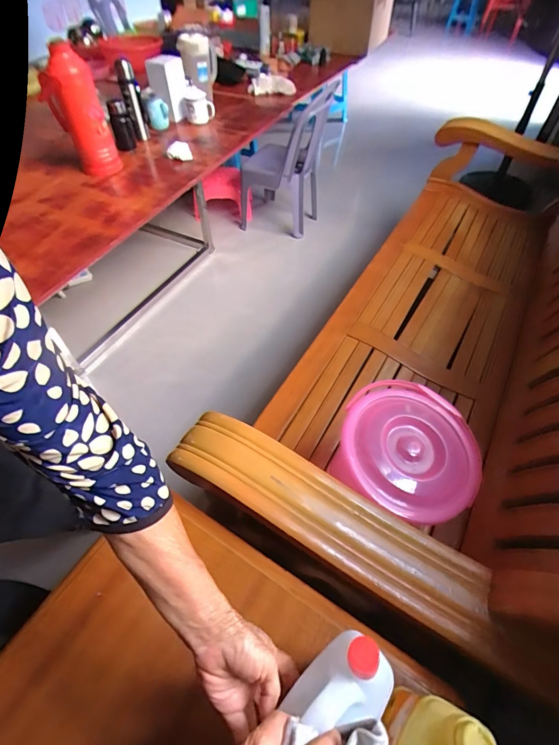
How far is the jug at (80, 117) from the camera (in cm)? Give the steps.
Edge pixels: (53, 41), (100, 177)
Physical size ≈ 46.7 cm
Apparent size = √((100 - 53)² + (177 - 41)²) = 144 px
Focal length ≈ 370 px
Depth = focal length · physical size / apparent size = 370 · 46.7 / 144 = 120.0 cm
